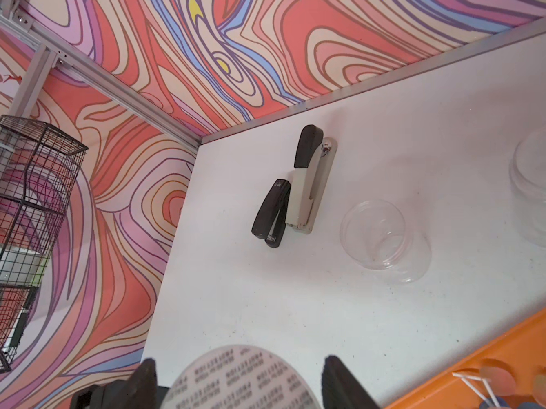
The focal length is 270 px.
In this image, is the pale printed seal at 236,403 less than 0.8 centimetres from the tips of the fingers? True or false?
False

